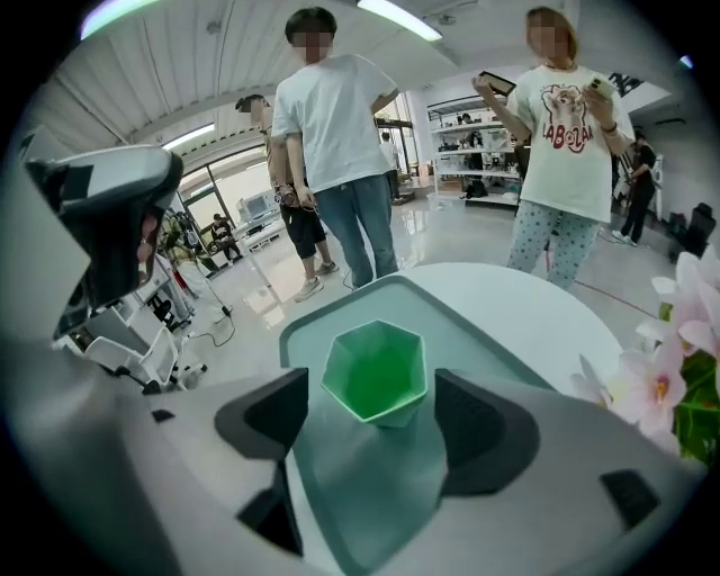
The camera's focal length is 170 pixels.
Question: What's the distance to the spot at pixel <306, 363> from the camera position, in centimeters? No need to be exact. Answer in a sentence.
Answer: Measured from the camera, the spot at pixel <306, 363> is 21 cm away.

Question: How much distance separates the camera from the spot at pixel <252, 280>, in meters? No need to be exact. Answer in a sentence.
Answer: The spot at pixel <252, 280> has a depth from the camera of 2.27 m.

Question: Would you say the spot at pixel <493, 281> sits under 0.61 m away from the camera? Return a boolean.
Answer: true

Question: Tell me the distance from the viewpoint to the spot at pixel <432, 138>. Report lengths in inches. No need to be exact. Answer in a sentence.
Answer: The camera sees the spot at pixel <432, 138> at a depth of 91 in.

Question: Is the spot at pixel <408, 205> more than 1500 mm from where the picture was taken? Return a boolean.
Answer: true

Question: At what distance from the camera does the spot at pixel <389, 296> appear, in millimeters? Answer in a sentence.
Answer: Looking through the camera, the spot at pixel <389, 296> is about 289 mm away.

